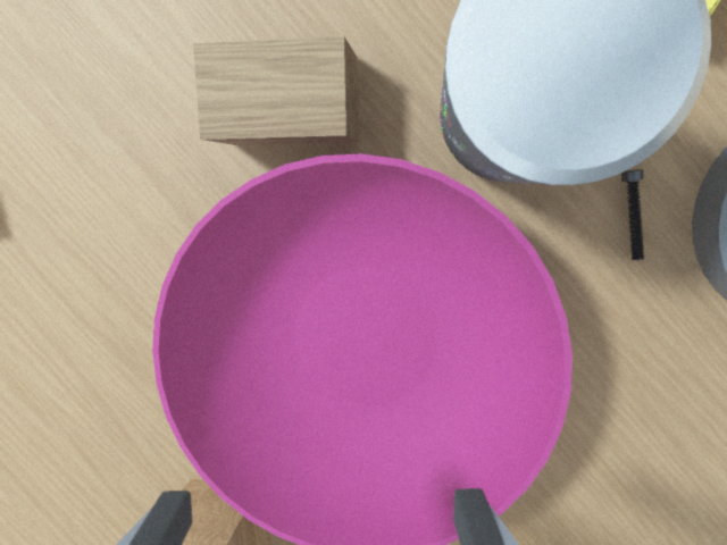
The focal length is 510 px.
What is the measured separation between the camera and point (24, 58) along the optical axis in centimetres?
27.5

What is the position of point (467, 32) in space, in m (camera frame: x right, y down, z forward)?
(0.027, -0.062, 0.132)

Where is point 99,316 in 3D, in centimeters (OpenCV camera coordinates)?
(-15.4, 2.5, 29.7)

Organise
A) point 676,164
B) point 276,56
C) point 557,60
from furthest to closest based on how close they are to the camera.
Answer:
point 676,164
point 276,56
point 557,60

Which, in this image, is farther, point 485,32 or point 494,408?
point 494,408

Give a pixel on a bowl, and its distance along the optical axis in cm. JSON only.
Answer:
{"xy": [360, 352], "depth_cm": 27.6}

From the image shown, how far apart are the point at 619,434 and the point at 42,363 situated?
1.091 feet

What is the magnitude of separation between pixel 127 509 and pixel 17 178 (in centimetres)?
20.9

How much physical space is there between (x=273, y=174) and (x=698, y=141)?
0.198 m

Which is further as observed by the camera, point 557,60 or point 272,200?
point 272,200

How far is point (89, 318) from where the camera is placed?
0.980 ft

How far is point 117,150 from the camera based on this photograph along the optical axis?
27.8cm

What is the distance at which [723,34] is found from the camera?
230 mm

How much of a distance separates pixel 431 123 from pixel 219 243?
11.9 centimetres

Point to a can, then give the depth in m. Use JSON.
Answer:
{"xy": [569, 84], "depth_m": 0.131}

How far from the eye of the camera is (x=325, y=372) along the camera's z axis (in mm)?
281

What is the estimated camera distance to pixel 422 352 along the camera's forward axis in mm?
272

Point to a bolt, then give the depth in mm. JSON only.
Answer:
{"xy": [634, 212], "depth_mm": 243}

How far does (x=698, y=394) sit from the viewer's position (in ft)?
0.855

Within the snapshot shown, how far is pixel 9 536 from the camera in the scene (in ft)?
1.100
